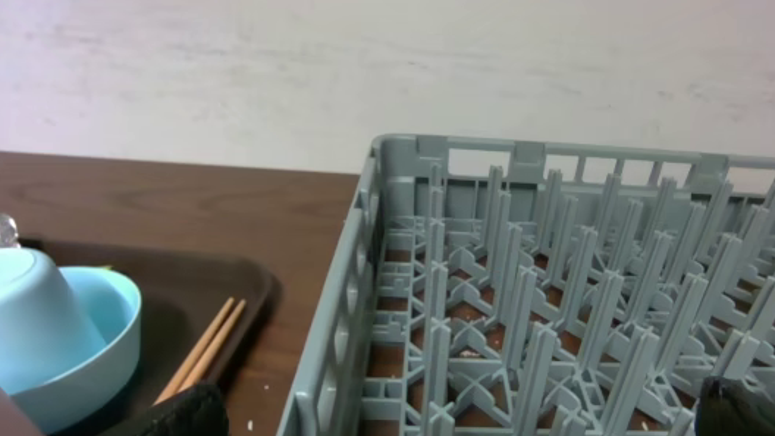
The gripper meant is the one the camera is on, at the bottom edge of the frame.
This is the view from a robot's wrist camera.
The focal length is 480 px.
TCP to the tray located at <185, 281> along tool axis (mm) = 270
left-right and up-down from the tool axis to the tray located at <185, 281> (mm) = left 220 and down 116
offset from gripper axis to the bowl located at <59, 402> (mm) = left 212 and down 111
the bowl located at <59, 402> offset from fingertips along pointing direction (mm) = 124
